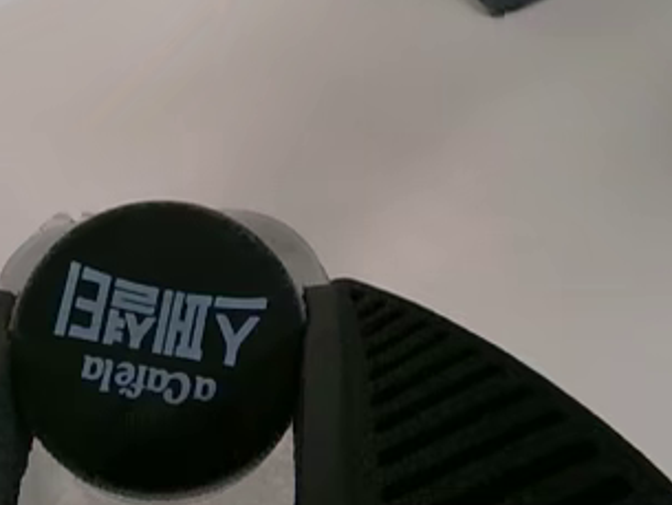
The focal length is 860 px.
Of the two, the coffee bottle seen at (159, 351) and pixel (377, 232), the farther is pixel (377, 232).
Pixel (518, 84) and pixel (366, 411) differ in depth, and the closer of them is pixel (366, 411).
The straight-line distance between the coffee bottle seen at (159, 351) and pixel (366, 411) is 29 millimetres.
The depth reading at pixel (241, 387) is 111 millimetres.
